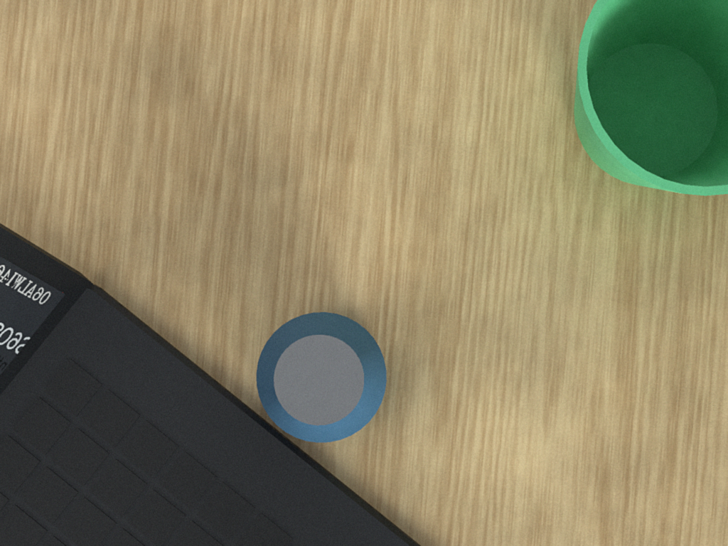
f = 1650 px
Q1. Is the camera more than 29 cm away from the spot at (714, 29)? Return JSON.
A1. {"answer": true}

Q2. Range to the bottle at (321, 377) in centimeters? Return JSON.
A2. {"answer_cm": 54.6}

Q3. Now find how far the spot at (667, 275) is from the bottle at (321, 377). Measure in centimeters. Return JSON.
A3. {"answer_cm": 17.4}

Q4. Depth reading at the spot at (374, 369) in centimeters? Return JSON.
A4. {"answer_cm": 57.0}

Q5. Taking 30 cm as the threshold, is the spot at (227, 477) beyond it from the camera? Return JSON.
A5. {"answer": true}

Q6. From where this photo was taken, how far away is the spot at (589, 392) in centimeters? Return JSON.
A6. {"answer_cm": 65.0}

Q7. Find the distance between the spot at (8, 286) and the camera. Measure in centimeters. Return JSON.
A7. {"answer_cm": 60.2}

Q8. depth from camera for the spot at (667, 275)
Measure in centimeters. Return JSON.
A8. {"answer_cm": 65.2}

